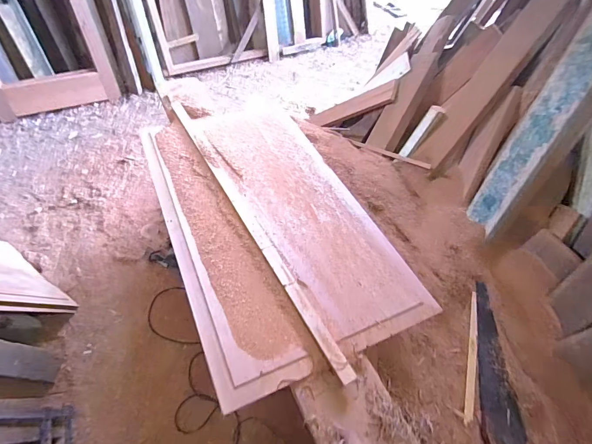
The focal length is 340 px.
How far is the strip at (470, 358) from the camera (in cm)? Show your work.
Endpoints: (475, 292), (467, 423)
Actual size ≈ 39.2 cm
Size in the image = sqrt((475 - 467)^2 + (423 - 292)^2) = 131 px
Depth = focal length * actual size / size in the image = 340 * 39.2 / 131 = 101.7 cm
